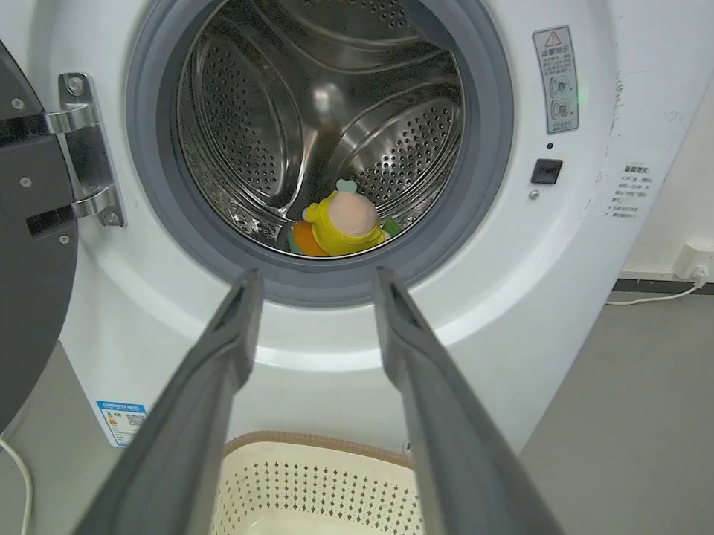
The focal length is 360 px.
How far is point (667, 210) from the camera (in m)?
0.851
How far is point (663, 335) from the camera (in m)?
0.824
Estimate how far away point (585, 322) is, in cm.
37.3
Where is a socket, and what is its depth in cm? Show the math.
Position in the image: (701, 253)
Opposite edges: (689, 279), (709, 243)
Apparent size = sqrt((709 - 689)^2 + (279 - 243)^2) = 41 px
Physical size: about 10.3 cm
Distance = focal length * physical size / apparent size = 360 * 10.3 / 41 = 90.4 cm
